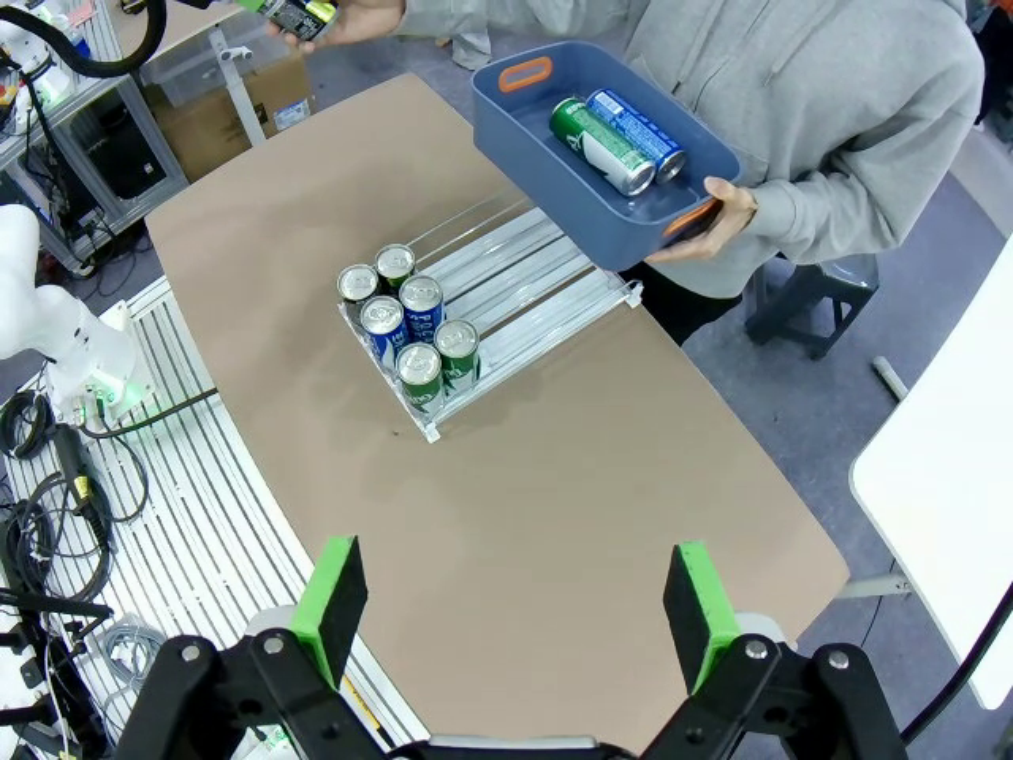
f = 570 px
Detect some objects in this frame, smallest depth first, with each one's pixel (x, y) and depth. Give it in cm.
- green soda can: [602, 146], 58.7 cm
- blue soda can: [668, 159], 58.8 cm
- green soda can: [418, 366], 64.2 cm
- green soda can: [456, 342], 65.3 cm
- blue soda can: [382, 317], 65.8 cm
- blue soda can: [421, 298], 66.9 cm
- green soda can: [356, 284], 69.2 cm
- green soda can: [394, 263], 70.4 cm
- white table: [936, 482], 76.6 cm
- white table: [211, 548], 81.7 cm
- dark gray stool: [850, 282], 145.5 cm
- cardboard box: [204, 133], 176.2 cm

